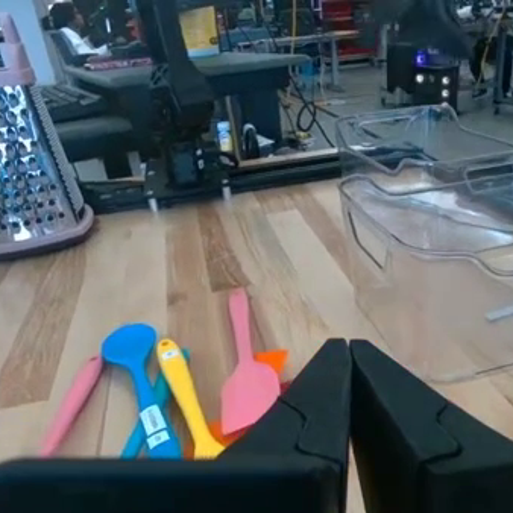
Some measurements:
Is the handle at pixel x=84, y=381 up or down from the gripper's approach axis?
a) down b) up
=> a)
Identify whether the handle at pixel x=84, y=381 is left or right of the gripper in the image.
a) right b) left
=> b)
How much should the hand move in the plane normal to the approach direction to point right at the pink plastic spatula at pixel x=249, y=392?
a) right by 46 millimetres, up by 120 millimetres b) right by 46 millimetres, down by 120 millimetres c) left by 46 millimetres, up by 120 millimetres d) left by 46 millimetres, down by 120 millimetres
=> d)
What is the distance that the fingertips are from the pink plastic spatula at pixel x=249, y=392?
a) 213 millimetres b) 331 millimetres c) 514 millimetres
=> a)
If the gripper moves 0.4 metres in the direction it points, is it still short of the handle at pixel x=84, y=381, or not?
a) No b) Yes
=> a)
